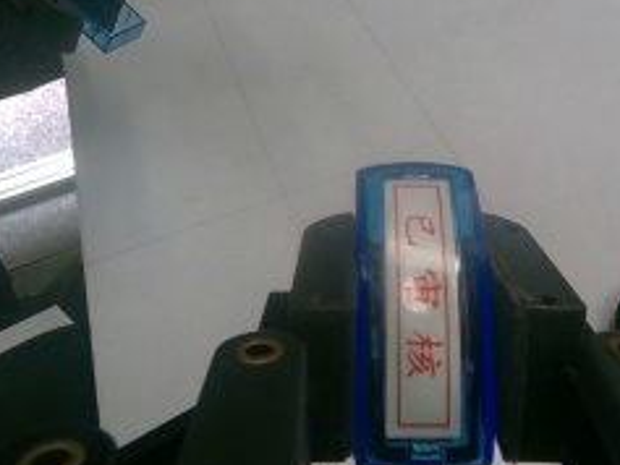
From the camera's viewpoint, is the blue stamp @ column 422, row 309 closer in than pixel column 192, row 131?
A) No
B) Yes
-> B
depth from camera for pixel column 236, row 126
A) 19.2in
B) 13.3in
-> B
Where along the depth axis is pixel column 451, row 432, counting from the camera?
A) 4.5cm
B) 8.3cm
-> B
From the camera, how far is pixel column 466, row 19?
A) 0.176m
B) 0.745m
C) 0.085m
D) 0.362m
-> D
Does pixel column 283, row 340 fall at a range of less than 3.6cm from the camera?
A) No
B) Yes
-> A
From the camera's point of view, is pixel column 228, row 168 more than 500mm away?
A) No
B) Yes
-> A
